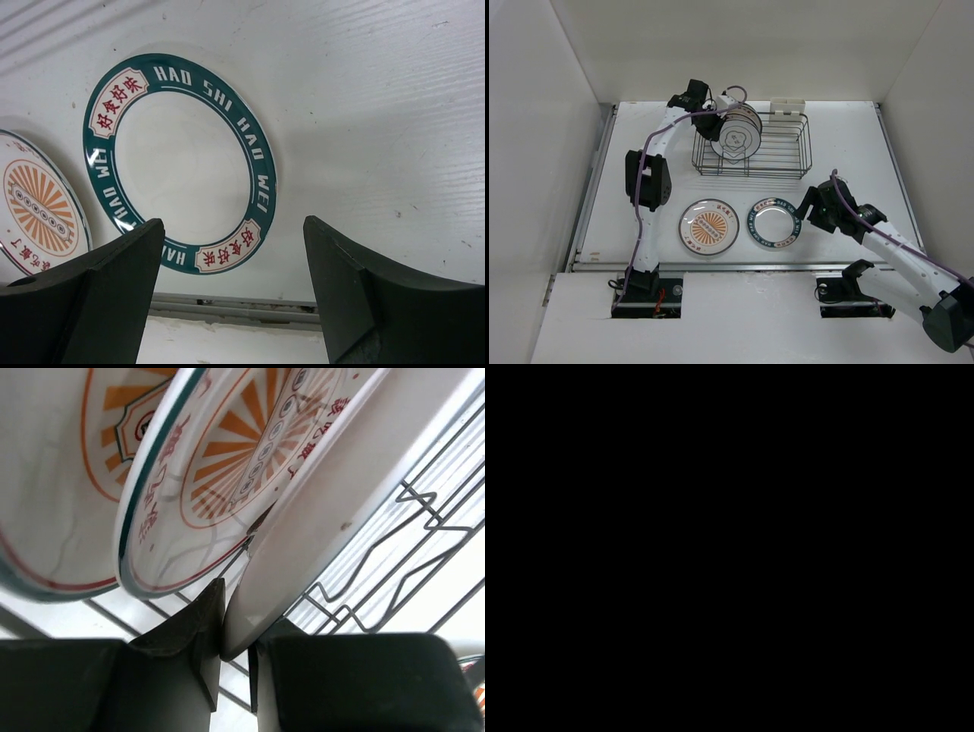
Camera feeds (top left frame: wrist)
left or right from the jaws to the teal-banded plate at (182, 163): left
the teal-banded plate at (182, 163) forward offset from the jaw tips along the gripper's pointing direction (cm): 9.0
